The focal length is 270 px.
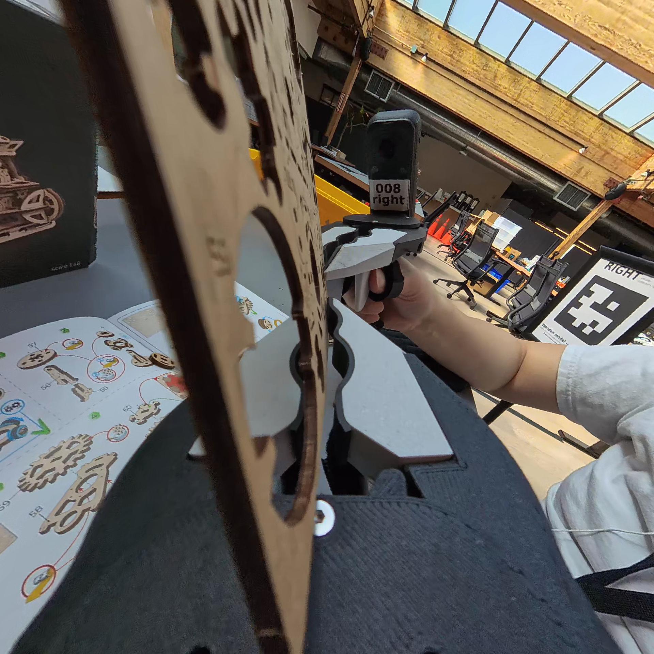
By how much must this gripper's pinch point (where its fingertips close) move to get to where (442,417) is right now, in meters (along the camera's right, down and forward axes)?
(0.031, 0.038, -0.080)

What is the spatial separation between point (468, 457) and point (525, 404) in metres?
0.415

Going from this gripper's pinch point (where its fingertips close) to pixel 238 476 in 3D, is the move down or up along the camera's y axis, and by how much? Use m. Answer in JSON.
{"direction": "down", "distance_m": 0.034}

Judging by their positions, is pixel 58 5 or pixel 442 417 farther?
pixel 442 417

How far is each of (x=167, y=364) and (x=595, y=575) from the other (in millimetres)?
378

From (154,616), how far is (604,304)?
98.7cm

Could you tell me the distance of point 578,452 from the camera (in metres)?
1.987

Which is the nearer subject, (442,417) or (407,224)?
(442,417)

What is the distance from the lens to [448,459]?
0.064 metres

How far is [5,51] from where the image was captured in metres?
0.144

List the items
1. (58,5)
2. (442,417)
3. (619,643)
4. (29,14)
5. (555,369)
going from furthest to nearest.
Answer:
(555,369) → (619,643) → (29,14) → (442,417) → (58,5)

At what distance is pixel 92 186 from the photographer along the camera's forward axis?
22.1cm

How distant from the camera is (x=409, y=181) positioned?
250mm

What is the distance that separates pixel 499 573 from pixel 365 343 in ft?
0.221

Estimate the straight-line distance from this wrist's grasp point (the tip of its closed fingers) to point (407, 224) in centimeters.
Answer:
13.2

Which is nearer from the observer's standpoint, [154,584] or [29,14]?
[154,584]

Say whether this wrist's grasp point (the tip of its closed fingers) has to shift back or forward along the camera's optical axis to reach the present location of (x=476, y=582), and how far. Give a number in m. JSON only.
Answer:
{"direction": "back", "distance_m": 0.110}

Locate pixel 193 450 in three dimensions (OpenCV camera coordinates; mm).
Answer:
(-32, 30, 66)

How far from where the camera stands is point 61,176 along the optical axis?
19.8 centimetres

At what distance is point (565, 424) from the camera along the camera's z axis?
88.59 inches

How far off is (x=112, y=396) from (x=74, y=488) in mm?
50

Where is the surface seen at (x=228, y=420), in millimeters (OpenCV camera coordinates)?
(-12, 12, 34)

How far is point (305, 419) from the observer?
0.228 ft

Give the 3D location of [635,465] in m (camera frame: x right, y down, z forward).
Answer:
(0.291, 0.131, 0.260)

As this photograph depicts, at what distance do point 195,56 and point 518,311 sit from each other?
3.285 meters

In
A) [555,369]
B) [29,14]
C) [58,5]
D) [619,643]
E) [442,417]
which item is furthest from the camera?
[555,369]

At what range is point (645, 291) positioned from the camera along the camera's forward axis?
0.623m
